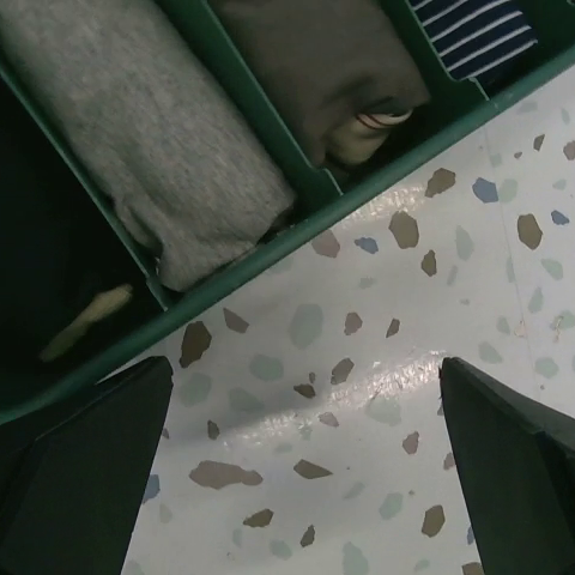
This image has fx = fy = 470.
Find the left/right offset of the green tray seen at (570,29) relative to the tips of the gripper. Use cm. Digits only. Count right as positive. 9.8
Along the approach axis only, how far from the fingertips to the green tray, in cm? Digits only. 10.5
